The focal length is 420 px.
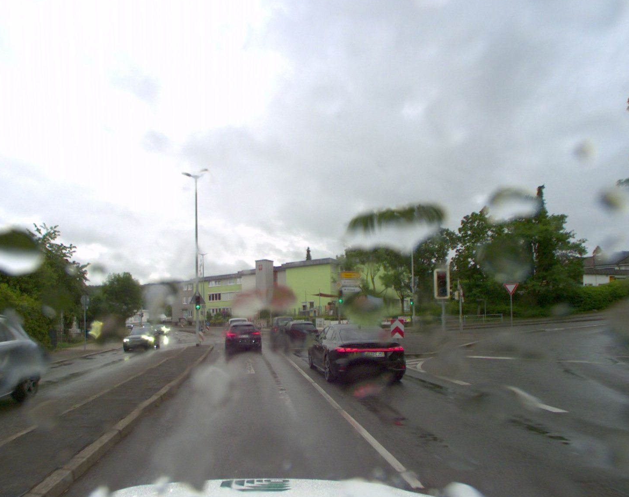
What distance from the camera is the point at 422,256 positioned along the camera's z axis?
53206 mm

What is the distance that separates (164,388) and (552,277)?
53.5m

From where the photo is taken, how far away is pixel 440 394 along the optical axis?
28.3 ft

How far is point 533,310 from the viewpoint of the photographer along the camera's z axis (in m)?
54.2

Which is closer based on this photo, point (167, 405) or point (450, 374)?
point (167, 405)

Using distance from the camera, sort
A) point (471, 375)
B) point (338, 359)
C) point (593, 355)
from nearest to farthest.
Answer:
point (338, 359)
point (471, 375)
point (593, 355)

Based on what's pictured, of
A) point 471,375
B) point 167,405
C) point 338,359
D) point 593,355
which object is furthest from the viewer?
point 593,355

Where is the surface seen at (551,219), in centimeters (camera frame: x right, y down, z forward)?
(2663, -283, 5494)

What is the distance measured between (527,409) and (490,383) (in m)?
2.90

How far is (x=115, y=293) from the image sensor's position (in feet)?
173

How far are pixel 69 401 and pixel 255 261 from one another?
70724mm

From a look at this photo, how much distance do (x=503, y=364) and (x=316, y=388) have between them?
726 cm

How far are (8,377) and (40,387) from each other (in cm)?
141

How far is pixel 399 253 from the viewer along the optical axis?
59581 mm

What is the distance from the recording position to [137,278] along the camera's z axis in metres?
54.0

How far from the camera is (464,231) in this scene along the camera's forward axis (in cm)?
5602

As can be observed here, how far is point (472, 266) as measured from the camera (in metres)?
54.6

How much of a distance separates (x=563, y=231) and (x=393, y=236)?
17888 mm

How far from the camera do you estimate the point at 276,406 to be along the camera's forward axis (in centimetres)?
702

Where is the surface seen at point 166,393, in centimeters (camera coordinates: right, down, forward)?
(-301, 286, 785)

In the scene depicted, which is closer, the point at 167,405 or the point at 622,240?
the point at 167,405

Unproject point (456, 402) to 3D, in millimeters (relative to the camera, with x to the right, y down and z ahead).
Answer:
(2498, 2738, 7703)

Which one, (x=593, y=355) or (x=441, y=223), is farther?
(x=441, y=223)
